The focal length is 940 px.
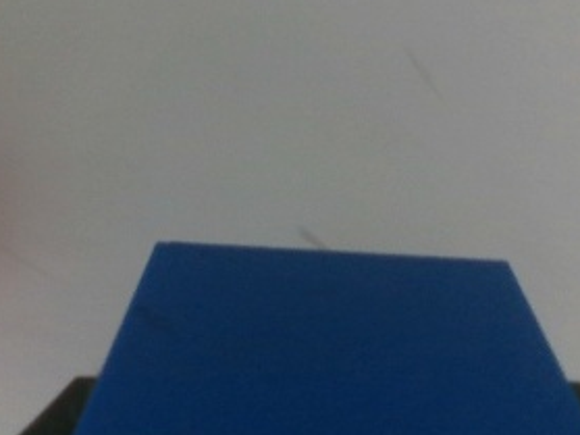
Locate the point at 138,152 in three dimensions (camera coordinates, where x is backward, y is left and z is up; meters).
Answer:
(-0.284, 0.046, 0.020)

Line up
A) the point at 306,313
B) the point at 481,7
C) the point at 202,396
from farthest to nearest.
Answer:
1. the point at 481,7
2. the point at 306,313
3. the point at 202,396

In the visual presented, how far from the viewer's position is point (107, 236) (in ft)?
0.936

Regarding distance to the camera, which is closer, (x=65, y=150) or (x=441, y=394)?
(x=441, y=394)

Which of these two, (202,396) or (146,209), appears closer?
(202,396)

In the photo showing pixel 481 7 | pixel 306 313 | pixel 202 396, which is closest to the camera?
pixel 202 396

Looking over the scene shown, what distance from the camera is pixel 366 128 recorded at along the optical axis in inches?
11.16

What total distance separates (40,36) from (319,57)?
84mm

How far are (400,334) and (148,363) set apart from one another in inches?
1.27

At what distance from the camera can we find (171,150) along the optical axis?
0.284m

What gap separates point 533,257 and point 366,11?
89mm

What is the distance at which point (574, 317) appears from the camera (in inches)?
11.38

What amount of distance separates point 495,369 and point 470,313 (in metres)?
0.015

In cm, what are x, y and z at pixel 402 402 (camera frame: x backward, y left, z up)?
(-10.4, -1.2, -2.0)

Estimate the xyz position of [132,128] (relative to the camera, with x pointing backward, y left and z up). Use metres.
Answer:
(-0.283, 0.048, 0.027)

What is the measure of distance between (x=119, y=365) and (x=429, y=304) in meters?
0.044

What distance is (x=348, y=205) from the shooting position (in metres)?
0.286

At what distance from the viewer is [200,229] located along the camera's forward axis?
0.285m

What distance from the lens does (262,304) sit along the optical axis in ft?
0.416

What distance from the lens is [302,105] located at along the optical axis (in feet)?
0.927

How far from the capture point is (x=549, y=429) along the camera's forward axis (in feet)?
0.330

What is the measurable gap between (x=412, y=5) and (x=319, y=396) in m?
0.197

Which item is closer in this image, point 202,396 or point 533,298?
point 202,396
